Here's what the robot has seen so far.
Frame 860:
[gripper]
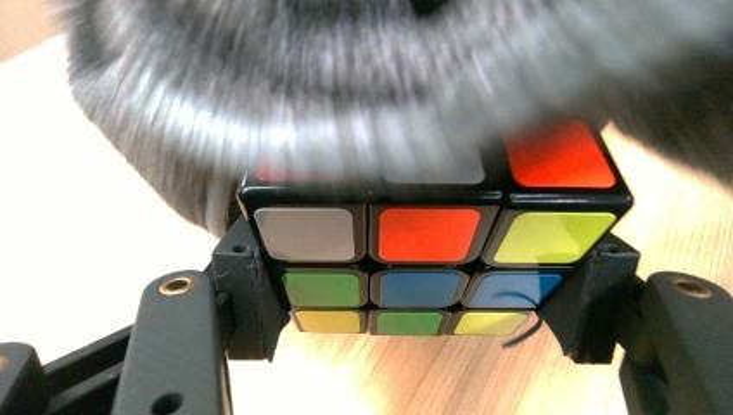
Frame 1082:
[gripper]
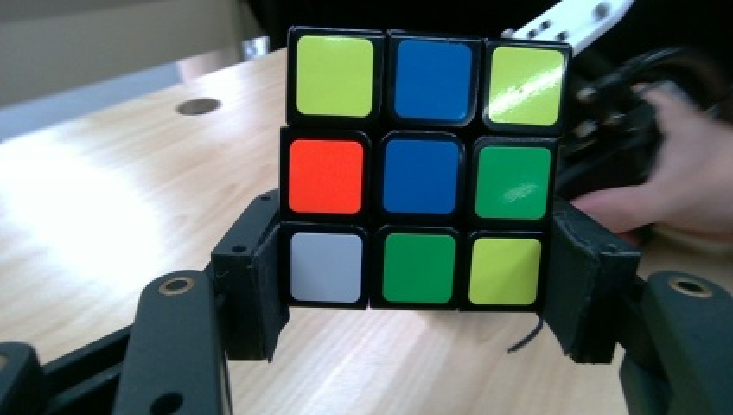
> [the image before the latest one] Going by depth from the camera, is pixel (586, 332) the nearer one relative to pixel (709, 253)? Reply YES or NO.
YES
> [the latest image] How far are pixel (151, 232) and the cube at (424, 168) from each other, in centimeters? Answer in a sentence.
I'd say 25.0 centimetres.
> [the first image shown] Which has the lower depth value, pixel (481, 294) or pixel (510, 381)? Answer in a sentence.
Pretty sure it's pixel (481, 294).
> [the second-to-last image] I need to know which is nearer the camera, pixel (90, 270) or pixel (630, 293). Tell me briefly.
Going with pixel (630, 293).
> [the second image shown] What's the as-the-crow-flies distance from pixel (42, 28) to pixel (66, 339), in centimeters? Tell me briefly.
approx 148.5 centimetres
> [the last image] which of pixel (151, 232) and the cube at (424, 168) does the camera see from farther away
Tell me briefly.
Probably pixel (151, 232).
